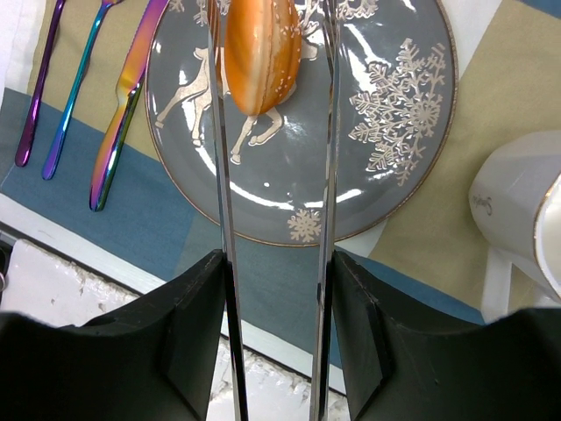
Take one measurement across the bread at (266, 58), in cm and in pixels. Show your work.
Physical size ≈ 4.9 cm
Opposite edges: (224, 58), (301, 58)
Apparent size = 301 - 224 = 77 px
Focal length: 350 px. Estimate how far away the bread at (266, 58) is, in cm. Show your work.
Distance from the camera = focal length × physical size / apparent size = 350 × 4.9 / 77 = 22.3 cm
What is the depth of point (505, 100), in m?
0.225
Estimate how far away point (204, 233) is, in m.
0.282
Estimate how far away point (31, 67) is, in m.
0.284
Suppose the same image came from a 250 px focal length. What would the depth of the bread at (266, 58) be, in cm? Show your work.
Distance from the camera = focal length × physical size / apparent size = 250 × 4.9 / 77 = 15.9 cm
